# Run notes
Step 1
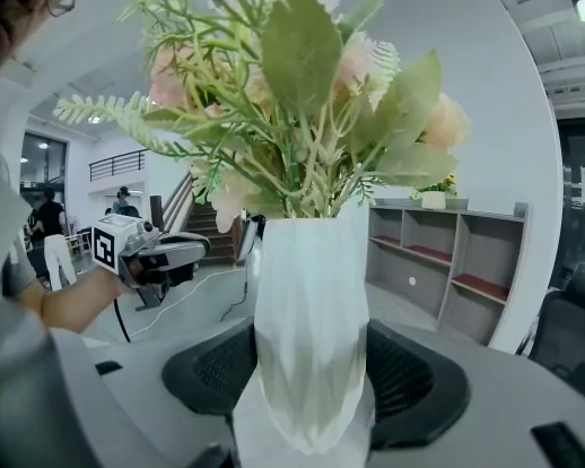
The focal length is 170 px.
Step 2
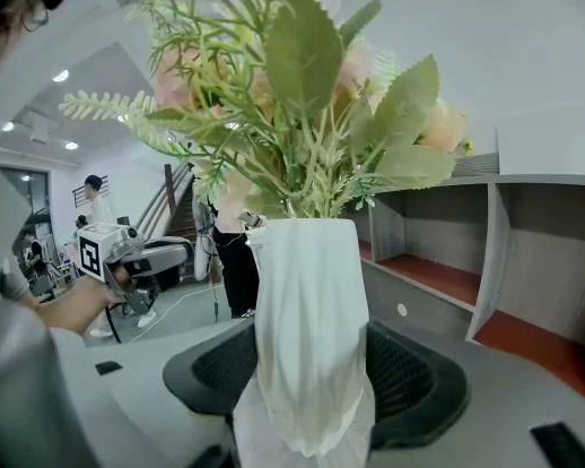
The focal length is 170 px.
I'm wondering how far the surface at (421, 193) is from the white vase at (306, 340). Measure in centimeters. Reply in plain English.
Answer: About 46.1 cm.
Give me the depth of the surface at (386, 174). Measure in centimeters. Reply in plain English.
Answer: It's about 7.6 cm away.
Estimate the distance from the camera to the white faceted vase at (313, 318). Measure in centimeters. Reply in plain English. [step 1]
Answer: Roughly 7.1 cm from the viewpoint.
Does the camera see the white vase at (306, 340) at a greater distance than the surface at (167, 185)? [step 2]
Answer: no
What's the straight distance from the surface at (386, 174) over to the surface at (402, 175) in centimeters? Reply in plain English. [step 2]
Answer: About 0.8 cm, straight-line.
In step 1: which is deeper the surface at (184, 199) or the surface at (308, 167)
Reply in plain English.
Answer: That's the surface at (184, 199).
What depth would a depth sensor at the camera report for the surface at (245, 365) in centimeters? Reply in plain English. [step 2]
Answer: Estimated at 7.3 cm.
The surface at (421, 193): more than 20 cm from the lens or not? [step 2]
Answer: yes
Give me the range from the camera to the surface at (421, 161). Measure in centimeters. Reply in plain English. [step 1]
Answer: It's about 6.7 cm away.
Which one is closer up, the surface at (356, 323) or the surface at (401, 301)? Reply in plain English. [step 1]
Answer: Should be the surface at (356, 323).
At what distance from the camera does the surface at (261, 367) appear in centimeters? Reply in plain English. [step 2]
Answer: I'd estimate 7.8 cm.
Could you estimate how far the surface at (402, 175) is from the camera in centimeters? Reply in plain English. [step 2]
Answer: The surface at (402, 175) sits about 7.3 cm away.
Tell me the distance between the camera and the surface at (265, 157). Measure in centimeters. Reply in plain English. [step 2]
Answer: 8.6 cm from the camera.
